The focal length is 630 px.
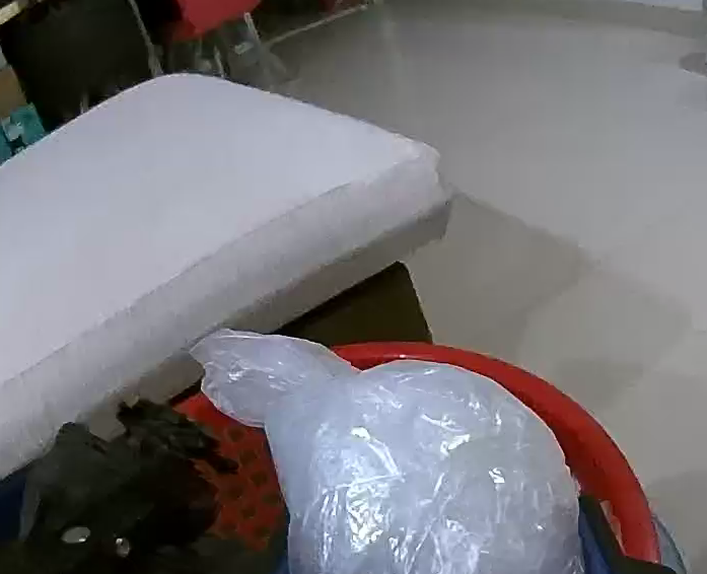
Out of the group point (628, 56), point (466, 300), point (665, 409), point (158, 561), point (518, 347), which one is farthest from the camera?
point (628, 56)

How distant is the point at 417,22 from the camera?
2.687m

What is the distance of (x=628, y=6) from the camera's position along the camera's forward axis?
1.938 meters

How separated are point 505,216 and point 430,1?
7.560ft

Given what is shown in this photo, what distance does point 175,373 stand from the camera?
1.448ft

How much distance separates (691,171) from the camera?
1099 millimetres

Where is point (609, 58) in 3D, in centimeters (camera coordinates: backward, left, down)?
(-171.6, -75.1, -72.3)

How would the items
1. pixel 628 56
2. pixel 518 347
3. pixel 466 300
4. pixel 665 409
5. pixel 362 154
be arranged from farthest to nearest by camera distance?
pixel 628 56
pixel 466 300
pixel 518 347
pixel 665 409
pixel 362 154

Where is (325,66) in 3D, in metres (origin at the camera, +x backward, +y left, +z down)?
(-2.526, 0.138, -0.929)

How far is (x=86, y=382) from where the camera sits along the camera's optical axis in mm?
404

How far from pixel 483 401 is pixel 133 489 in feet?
0.327

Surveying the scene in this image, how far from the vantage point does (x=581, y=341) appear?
2.745 ft

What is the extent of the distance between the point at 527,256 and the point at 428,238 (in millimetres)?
580

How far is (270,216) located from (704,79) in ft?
4.930

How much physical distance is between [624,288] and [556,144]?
1.818 feet

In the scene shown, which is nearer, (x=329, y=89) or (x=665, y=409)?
(x=665, y=409)

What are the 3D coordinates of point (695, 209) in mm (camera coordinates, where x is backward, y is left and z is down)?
(-998, -604, -154)

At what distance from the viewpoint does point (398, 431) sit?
112 mm

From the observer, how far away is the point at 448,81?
1895mm

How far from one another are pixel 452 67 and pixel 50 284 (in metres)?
1.791

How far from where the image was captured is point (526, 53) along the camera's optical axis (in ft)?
6.336

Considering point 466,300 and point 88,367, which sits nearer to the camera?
point 88,367

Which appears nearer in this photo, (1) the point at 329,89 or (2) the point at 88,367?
(2) the point at 88,367
